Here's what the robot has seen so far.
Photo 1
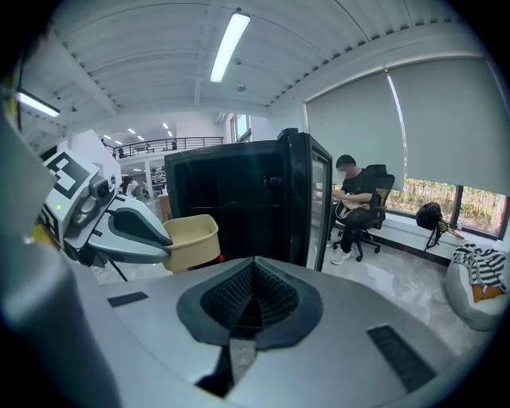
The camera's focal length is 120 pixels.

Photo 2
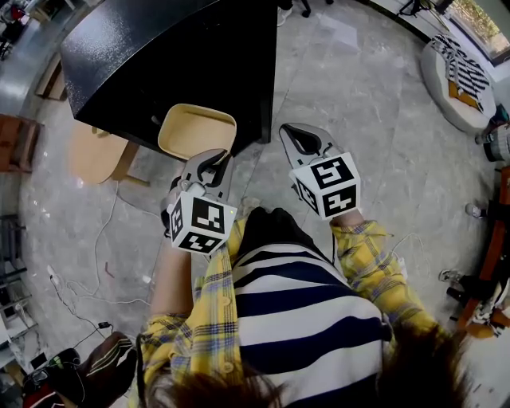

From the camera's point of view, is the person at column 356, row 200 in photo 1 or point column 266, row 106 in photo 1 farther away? point column 266, row 106 in photo 1
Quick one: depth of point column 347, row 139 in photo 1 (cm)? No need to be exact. 157cm
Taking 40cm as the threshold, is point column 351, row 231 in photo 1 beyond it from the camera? yes
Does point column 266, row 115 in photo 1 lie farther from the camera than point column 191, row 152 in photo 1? yes
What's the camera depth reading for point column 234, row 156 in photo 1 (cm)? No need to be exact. 26cm
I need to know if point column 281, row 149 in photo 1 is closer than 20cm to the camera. no
